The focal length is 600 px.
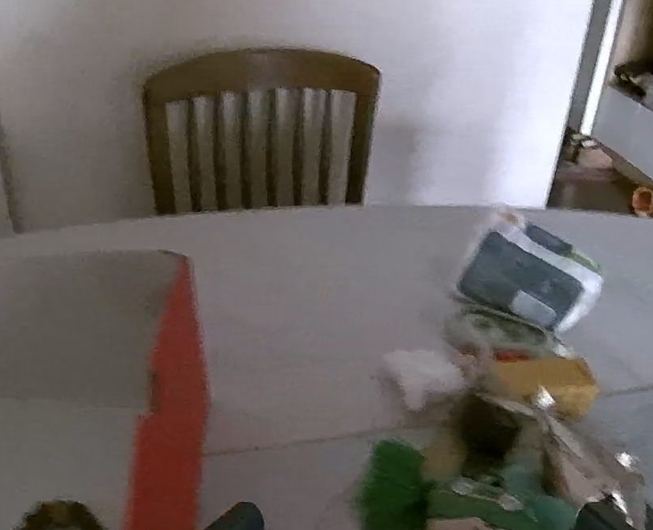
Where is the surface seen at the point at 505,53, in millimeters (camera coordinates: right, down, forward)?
(374, -480, 1238)

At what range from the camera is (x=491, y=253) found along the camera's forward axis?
46.7cm

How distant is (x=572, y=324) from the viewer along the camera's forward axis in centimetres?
43.7

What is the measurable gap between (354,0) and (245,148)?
36.3cm

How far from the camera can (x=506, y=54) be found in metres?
1.24

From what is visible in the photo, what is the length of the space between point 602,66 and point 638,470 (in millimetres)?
2965

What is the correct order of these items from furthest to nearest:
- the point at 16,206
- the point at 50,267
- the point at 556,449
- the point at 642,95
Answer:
the point at 642,95 → the point at 16,206 → the point at 50,267 → the point at 556,449

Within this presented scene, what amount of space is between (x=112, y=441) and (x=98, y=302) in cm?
8.5

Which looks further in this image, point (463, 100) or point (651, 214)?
point (651, 214)

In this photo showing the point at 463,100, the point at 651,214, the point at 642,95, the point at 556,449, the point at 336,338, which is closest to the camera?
the point at 556,449

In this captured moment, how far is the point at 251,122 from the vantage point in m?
1.15

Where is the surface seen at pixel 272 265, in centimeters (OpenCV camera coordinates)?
(-4.7, -0.1, 51.9)

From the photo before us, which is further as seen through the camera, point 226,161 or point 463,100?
point 463,100

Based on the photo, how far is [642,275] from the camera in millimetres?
538

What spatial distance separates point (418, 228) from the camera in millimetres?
581

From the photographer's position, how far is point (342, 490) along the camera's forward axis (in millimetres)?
325

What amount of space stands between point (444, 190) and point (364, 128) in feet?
1.09

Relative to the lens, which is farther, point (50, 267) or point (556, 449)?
point (50, 267)

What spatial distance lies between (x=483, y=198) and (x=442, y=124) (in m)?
0.24

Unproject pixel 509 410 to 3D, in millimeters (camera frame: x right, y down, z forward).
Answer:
(103, 81, 321)

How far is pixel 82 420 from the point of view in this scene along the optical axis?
358 mm

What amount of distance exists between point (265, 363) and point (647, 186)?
2652 mm

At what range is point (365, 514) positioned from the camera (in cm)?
30.6
